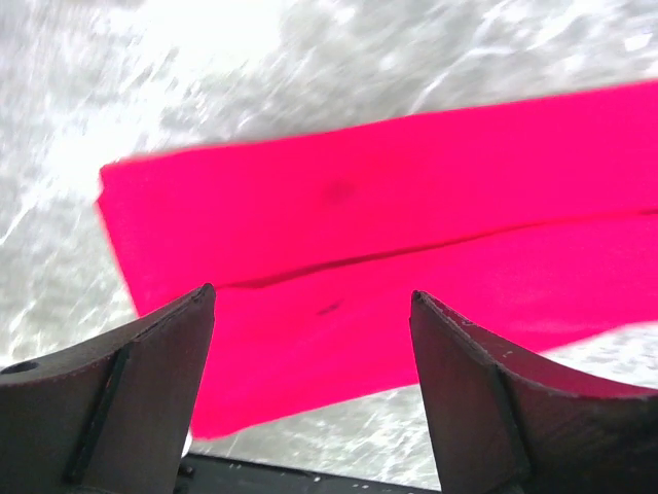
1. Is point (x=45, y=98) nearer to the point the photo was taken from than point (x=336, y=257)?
Yes
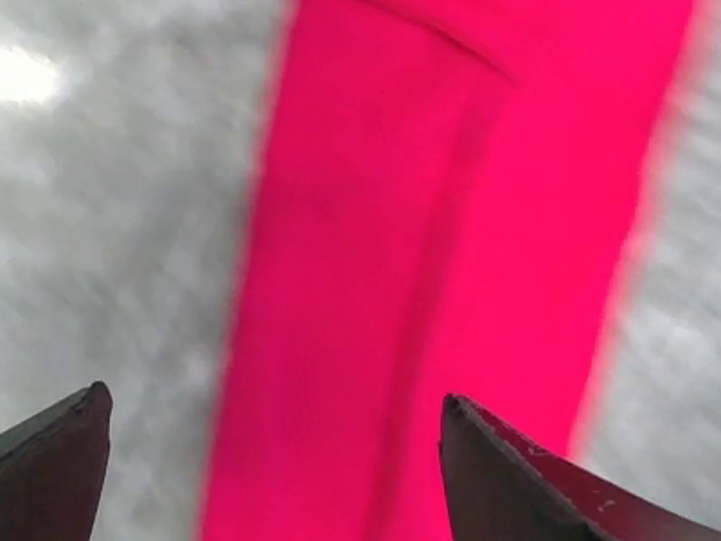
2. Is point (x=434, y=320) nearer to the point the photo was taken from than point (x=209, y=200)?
No
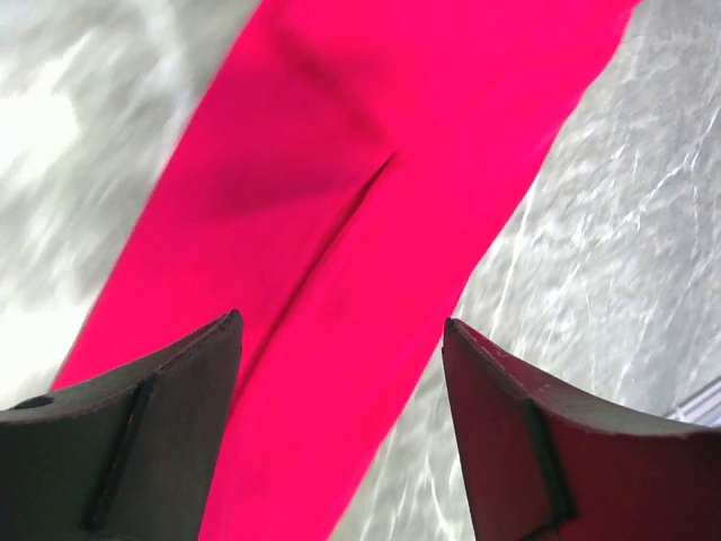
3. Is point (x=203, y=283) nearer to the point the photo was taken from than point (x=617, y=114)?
Yes
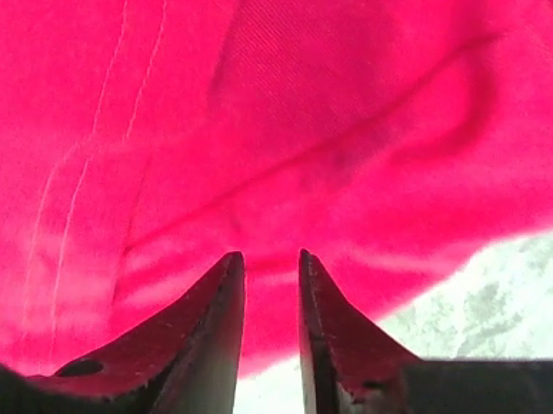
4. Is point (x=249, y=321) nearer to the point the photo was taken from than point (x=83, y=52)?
No
